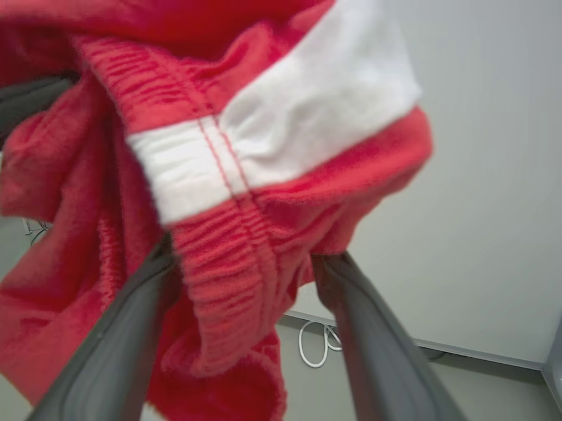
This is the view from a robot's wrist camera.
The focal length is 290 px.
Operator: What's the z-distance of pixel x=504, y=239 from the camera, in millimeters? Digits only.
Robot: 556
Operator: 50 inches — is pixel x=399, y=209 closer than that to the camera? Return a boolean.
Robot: True
